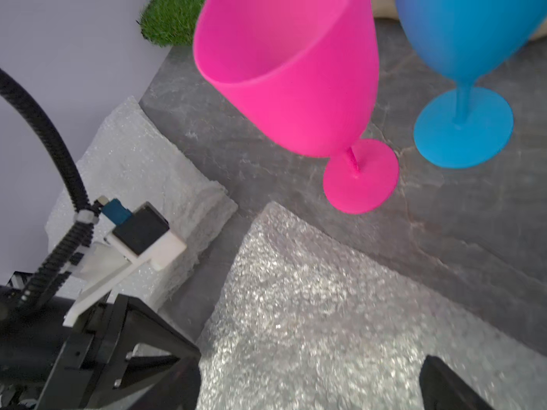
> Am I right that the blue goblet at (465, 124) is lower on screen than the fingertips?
No.
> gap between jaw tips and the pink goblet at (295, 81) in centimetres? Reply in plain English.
Approximately 10.7 centimetres.
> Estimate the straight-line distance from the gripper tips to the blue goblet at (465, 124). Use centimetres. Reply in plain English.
Distance is 22.8 centimetres.
